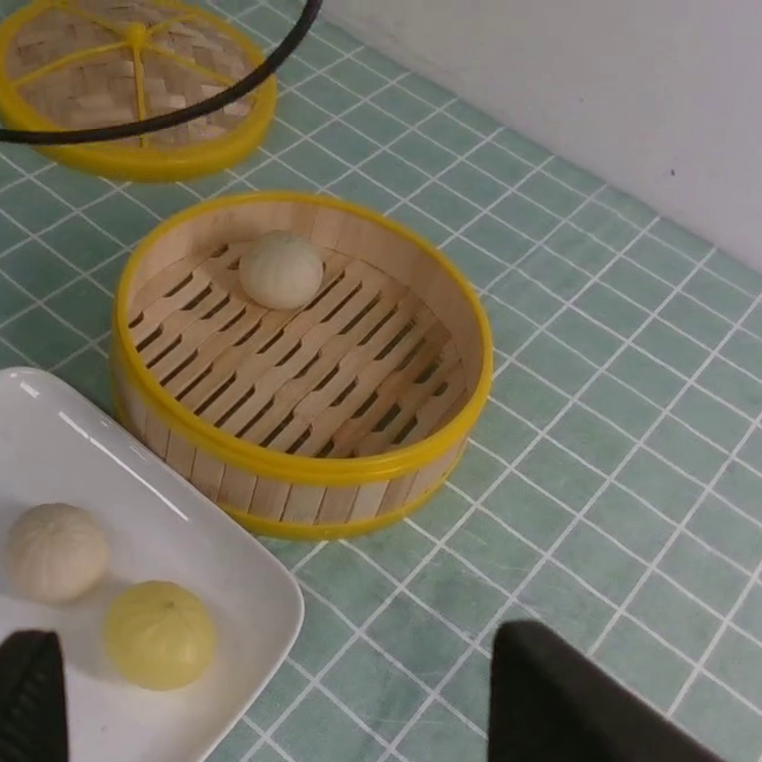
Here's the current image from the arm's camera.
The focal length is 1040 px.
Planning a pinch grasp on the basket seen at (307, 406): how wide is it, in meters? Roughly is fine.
0.23 m.
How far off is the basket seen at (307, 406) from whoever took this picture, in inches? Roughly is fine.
24 in.
